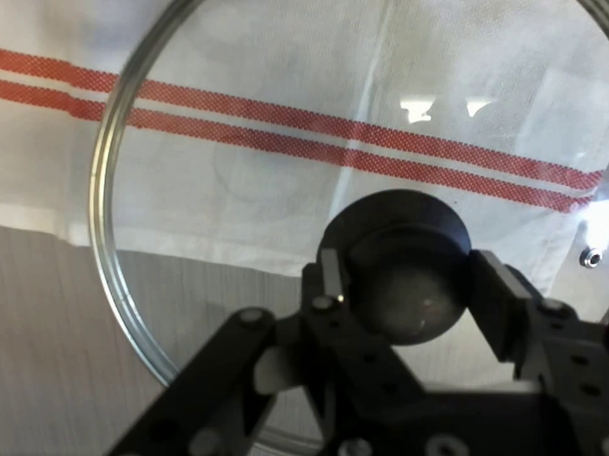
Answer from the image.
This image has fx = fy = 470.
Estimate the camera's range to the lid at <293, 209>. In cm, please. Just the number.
25.3
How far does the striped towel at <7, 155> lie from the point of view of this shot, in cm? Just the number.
24.5
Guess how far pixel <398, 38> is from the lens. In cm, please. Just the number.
22.2
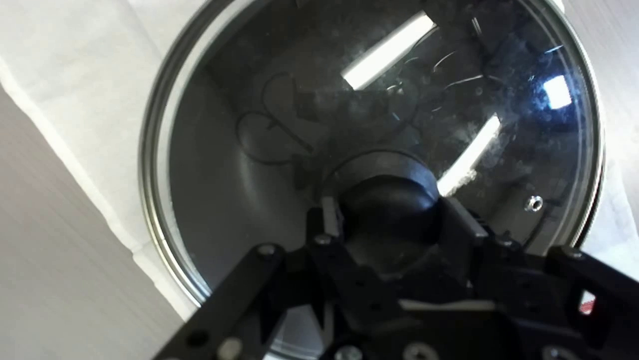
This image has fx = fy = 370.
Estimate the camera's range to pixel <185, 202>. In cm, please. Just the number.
20.3
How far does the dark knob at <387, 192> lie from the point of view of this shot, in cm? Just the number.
15.6
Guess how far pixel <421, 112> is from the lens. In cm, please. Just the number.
20.2
